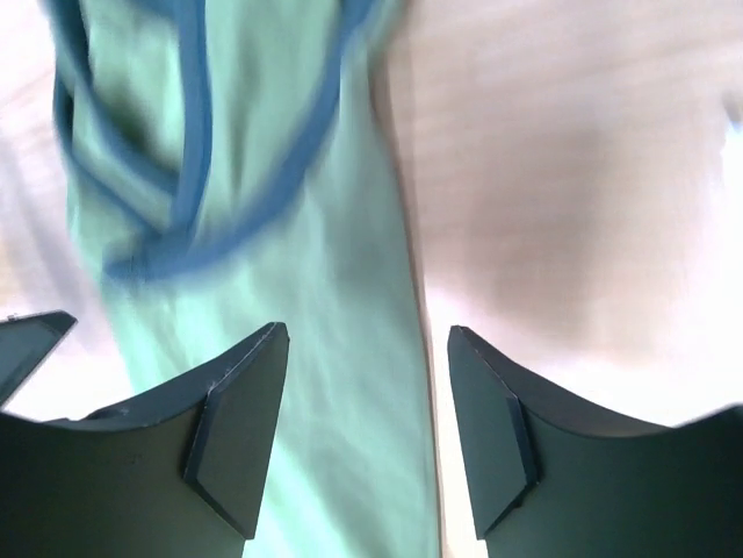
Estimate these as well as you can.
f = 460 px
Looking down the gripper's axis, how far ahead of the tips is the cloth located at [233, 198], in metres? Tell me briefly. Around 0.077 metres to go.
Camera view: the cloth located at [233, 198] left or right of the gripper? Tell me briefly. Should be left.
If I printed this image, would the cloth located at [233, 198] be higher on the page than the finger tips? Yes.
